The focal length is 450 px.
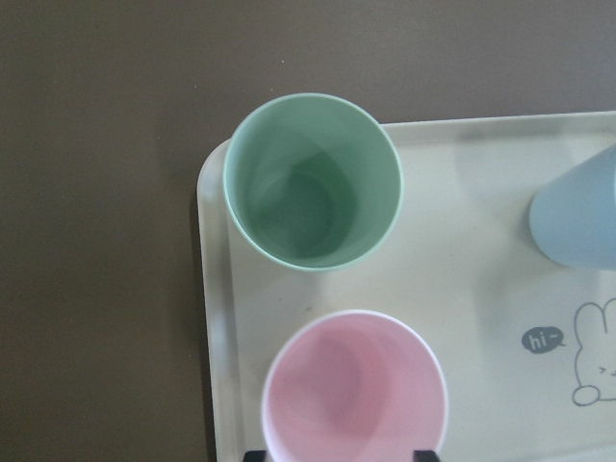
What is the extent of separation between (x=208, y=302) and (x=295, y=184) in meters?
0.09

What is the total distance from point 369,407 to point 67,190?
0.21 meters

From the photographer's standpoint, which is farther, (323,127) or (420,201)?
(420,201)

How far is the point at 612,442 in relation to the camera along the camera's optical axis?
0.917 ft

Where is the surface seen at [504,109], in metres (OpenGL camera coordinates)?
(0.131, 0.083, -0.298)

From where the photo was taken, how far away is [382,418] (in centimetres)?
23.5

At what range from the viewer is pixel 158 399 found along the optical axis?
25.0 centimetres

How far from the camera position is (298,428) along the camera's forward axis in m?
0.25

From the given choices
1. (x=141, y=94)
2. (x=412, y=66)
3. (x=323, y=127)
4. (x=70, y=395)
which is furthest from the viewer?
(x=412, y=66)

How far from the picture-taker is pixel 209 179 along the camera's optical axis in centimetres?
25.9

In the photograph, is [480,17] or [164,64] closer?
[164,64]

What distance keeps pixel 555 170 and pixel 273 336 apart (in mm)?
213

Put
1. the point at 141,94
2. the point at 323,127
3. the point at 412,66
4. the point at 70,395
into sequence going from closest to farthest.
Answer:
1. the point at 323,127
2. the point at 70,395
3. the point at 141,94
4. the point at 412,66

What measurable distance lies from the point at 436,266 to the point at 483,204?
0.05 meters

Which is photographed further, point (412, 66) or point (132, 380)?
point (412, 66)

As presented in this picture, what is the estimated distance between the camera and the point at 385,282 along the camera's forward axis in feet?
0.90

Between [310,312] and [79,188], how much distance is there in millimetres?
152

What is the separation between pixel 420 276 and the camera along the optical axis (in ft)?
0.91

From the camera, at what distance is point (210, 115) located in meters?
0.27

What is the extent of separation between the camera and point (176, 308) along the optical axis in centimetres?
25.7

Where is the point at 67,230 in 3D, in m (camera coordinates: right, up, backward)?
(-0.137, 0.002, -0.255)

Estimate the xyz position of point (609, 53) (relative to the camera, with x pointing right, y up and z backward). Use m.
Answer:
(0.212, 0.127, -0.314)

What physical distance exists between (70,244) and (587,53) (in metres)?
0.36
